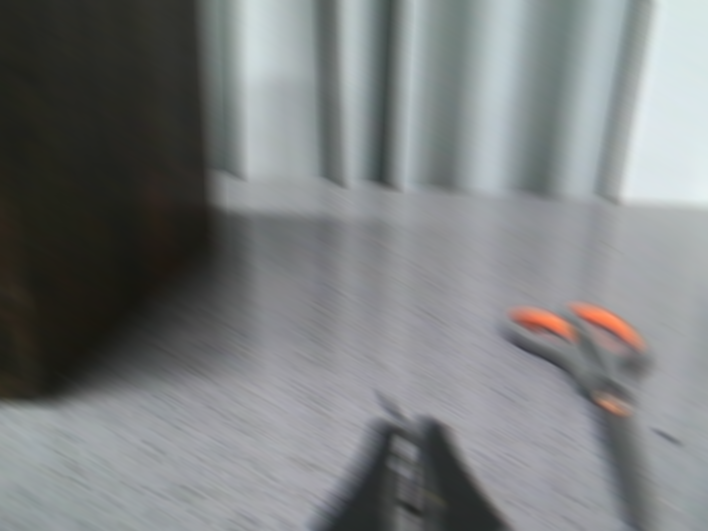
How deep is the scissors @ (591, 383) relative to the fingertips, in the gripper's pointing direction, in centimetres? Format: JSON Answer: {"result_cm": 18.5}
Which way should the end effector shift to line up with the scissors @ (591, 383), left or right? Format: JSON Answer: {"result": "right"}
